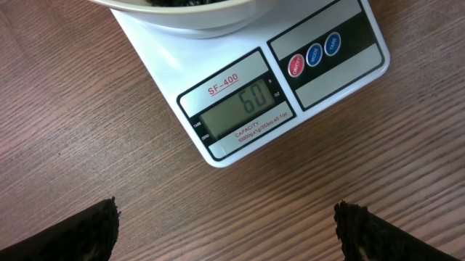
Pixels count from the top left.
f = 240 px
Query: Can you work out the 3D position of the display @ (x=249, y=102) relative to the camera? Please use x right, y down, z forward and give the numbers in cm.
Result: 1.1, -2.0, 16.5
